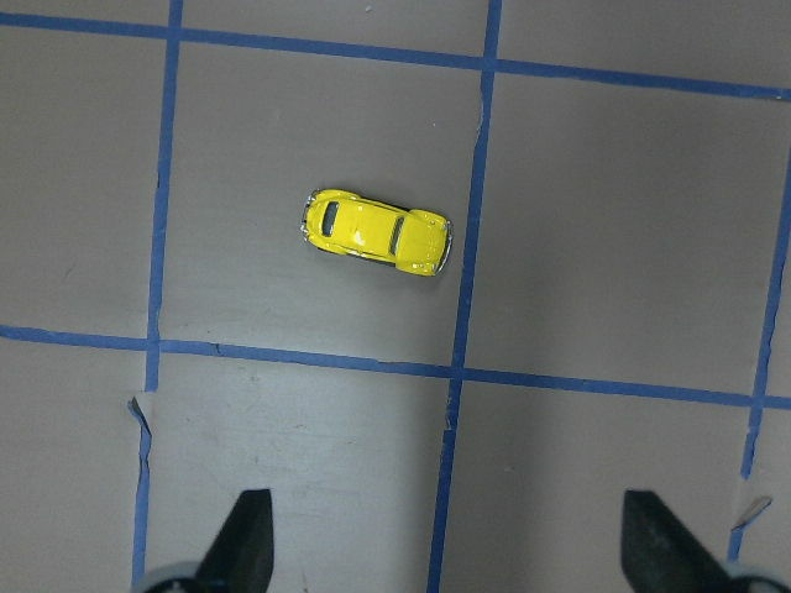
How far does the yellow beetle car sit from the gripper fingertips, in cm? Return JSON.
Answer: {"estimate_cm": 28.7}
